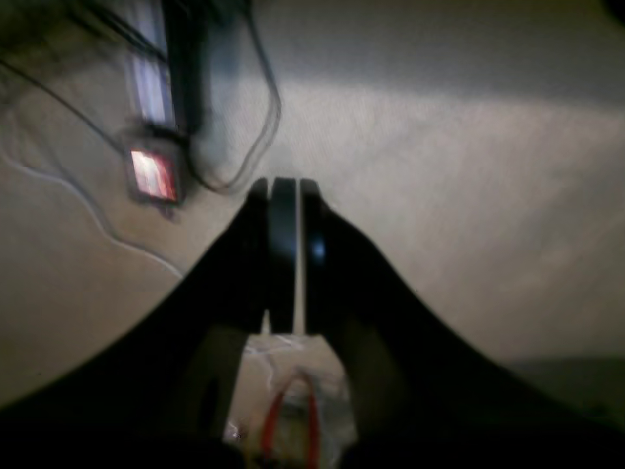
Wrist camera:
> How far from the camera would you say point (242, 180) is?
Approximately 21.8 cm.
> How far from the camera would you say point (210, 53) is?
Approximately 18.2 cm.
> From this vantage point, how far off is point (327, 161)?
Approximately 20.7 cm.
> At what distance from the camera does point (50, 64) appear?
Approximately 18.9 cm.
> Say the depth of point (221, 45).
Approximately 18.0 cm.
> How far away from the viewer does point (208, 119) sit?
Approximately 20.0 cm.
